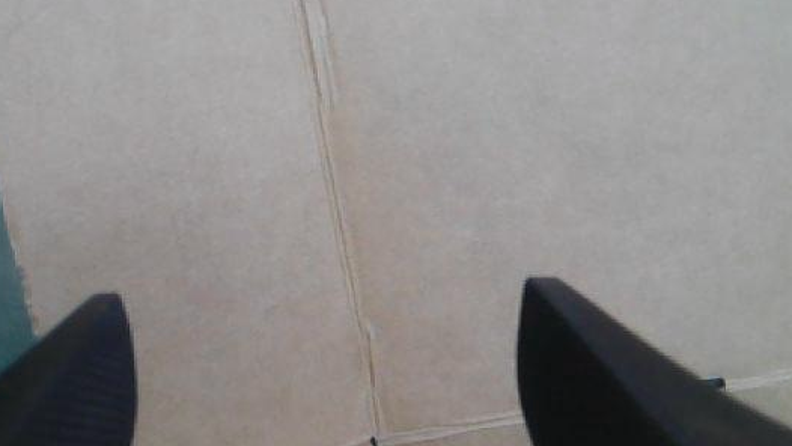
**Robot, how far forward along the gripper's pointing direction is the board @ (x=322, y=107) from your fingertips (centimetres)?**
Close to 13.6 cm.

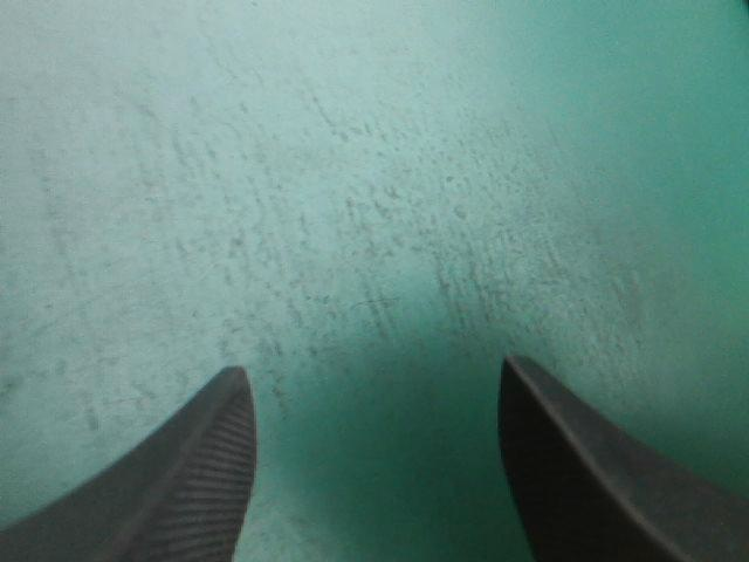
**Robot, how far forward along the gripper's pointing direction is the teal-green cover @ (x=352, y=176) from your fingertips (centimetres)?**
Close to 24.1 cm.

